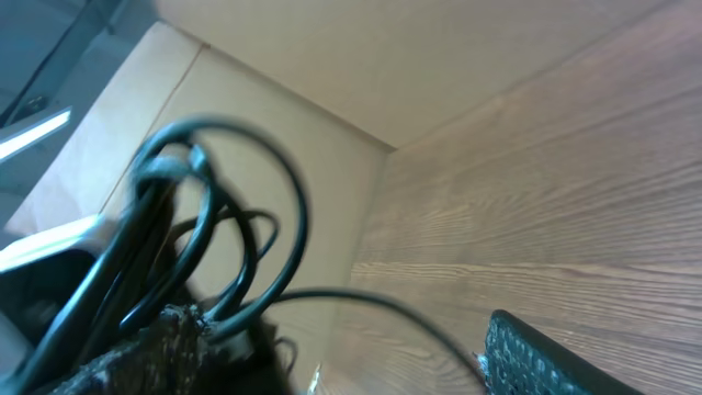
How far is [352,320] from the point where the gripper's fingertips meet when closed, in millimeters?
879

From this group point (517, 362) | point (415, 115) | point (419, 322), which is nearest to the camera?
point (517, 362)

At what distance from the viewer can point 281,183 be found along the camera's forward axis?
1.04 meters

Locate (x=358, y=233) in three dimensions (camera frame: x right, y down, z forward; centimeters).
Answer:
(3.1, 11.6, 109.8)

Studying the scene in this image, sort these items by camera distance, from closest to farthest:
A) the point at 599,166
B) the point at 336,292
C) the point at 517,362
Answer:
the point at 517,362, the point at 599,166, the point at 336,292

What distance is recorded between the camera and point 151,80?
94.9 centimetres

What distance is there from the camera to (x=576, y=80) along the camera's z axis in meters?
0.57

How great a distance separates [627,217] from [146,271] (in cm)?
49.2

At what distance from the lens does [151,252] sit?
0.14 meters

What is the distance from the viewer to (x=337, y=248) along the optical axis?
106.6 centimetres

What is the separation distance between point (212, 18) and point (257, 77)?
0.702ft

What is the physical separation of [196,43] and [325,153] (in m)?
0.48

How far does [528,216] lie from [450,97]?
0.37 m

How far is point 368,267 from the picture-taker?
0.97m

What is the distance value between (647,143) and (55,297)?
57.0 centimetres

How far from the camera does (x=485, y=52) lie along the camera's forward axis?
66.6 cm

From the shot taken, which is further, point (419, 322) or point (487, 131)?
point (487, 131)

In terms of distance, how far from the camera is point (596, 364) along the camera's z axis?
0.38m

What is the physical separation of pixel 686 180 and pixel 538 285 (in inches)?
7.97

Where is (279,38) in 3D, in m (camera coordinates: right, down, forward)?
(-0.166, -0.377, 0.855)

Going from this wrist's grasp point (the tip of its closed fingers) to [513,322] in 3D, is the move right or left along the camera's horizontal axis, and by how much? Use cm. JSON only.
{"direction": "right", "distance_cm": 3.9}

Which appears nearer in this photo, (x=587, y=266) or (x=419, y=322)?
(x=587, y=266)

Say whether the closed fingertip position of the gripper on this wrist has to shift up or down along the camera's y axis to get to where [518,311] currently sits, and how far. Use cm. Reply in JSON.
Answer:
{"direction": "down", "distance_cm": 12.7}

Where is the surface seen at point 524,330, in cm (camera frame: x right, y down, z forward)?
(3.9, 3.0, 7.9)

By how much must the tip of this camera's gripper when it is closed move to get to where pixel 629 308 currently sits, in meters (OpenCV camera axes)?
(0.299, 0.086, 0.280)

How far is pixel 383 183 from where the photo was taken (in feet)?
3.68
